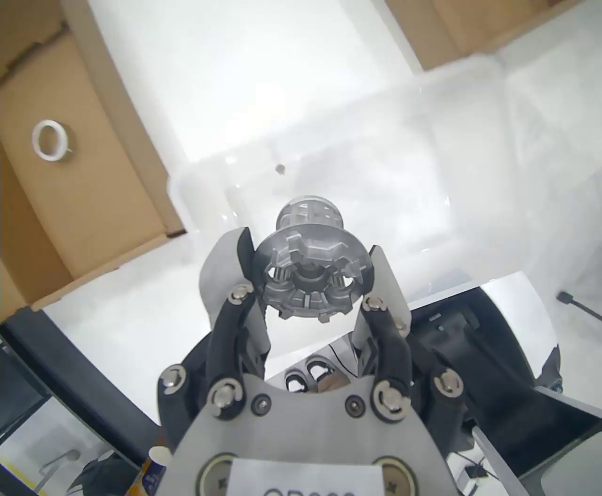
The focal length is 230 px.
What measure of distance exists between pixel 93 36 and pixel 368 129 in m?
0.313

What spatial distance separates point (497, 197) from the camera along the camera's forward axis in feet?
0.915

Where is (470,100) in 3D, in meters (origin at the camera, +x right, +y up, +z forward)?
(0.201, 0.171, 0.243)

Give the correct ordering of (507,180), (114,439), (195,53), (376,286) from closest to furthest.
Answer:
(376,286)
(195,53)
(507,180)
(114,439)

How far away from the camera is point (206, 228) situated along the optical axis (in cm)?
21.3

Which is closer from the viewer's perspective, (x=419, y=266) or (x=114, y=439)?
(x=419, y=266)

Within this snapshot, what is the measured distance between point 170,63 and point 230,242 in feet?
0.889

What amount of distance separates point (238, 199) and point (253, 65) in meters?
0.152

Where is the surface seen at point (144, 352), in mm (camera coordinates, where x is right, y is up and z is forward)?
(-236, -160, 340)

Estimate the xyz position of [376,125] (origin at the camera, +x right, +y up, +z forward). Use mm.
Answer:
(96, 146, 259)

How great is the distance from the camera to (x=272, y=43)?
0.786ft

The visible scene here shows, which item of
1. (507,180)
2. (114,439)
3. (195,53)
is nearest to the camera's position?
(195,53)

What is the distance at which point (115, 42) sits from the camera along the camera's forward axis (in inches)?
9.40

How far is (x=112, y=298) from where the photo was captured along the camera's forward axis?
0.320 metres

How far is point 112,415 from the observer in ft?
2.386

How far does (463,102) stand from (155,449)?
993 millimetres

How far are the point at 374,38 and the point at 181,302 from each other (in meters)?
0.409

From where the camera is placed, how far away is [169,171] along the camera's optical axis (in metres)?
0.276

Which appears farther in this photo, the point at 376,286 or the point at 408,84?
the point at 408,84

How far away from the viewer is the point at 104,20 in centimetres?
23.2

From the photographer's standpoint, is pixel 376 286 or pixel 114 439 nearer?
pixel 376 286

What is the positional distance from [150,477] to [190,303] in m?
0.693

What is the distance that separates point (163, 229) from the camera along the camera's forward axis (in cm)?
28.9
